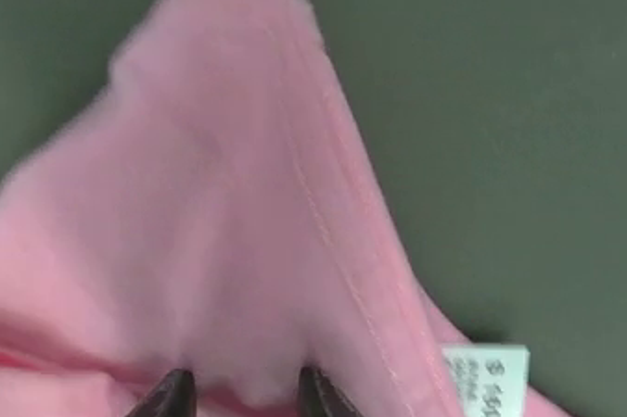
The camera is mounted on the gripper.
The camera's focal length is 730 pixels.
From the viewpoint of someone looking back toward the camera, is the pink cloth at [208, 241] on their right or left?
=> right
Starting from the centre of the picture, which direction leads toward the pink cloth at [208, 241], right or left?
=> left
